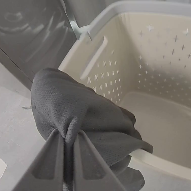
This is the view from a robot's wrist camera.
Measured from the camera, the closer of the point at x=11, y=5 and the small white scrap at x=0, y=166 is the point at x=11, y=5.
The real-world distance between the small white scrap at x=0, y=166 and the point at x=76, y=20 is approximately 0.911m.
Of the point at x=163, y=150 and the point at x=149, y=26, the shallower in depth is the point at x=149, y=26.
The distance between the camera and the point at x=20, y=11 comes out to 0.310m.
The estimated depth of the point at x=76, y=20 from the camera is 0.723m.
